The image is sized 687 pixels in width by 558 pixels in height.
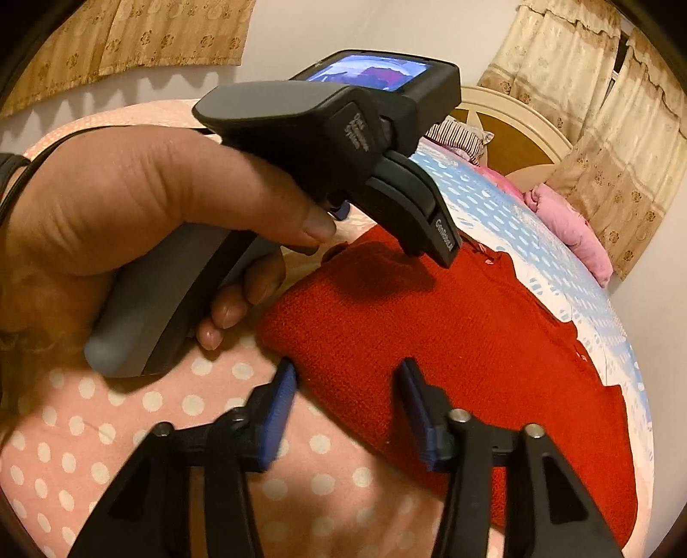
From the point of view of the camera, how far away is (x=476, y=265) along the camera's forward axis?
9.80 inches

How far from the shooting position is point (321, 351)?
11.3 cm

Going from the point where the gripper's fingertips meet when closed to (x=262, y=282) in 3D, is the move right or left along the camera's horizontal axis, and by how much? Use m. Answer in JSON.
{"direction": "left", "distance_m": 0.037}

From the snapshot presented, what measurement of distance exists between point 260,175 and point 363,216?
0.647 ft

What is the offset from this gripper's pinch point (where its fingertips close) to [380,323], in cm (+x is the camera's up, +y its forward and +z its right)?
(2.3, 0.1, 1.6)

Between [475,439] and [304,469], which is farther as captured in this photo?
[304,469]

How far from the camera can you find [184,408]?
87 mm

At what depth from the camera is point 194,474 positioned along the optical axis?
71mm

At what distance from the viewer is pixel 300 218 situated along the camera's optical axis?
84 mm

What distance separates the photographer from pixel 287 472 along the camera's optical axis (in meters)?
0.085

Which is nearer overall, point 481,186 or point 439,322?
point 439,322

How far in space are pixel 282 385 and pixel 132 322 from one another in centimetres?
6.3

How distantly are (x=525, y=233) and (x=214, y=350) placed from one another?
0.689 m

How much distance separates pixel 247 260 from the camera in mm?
110

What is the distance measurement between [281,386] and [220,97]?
114 mm

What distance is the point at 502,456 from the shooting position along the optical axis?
61 mm

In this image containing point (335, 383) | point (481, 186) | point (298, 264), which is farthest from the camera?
point (481, 186)

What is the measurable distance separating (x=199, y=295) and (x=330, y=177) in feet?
0.222

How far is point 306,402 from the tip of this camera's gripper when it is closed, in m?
0.028

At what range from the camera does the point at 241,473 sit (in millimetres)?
53

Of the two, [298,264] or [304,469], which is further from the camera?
[298,264]

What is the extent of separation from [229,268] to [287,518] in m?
0.103

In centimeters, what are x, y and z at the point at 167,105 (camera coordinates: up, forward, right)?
(45.0, 39.3, -41.9)

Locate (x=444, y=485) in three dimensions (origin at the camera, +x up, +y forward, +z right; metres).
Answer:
(-0.085, 0.091, 0.045)

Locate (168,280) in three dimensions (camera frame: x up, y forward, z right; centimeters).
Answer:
(0.6, 8.0, -6.3)

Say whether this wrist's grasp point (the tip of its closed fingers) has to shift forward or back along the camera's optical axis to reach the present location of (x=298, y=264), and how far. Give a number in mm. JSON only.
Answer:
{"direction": "forward", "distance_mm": 44}

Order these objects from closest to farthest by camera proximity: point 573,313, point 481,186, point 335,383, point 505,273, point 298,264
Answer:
point 335,383 → point 298,264 → point 505,273 → point 573,313 → point 481,186
